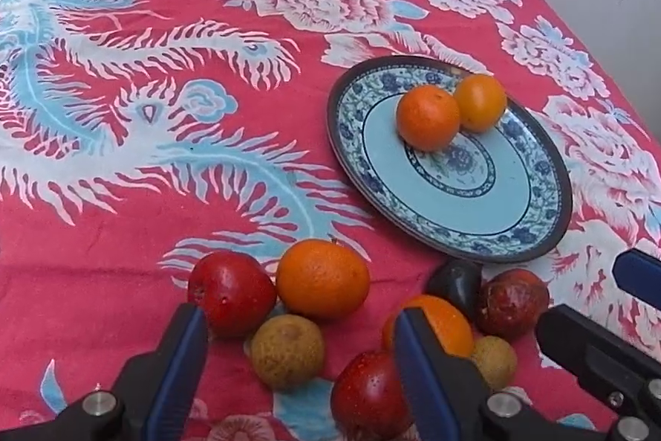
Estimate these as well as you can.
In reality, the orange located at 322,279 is three centimetres wide.
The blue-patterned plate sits twenty-three centimetres from the camera.
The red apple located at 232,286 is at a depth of fifteen centimetres.
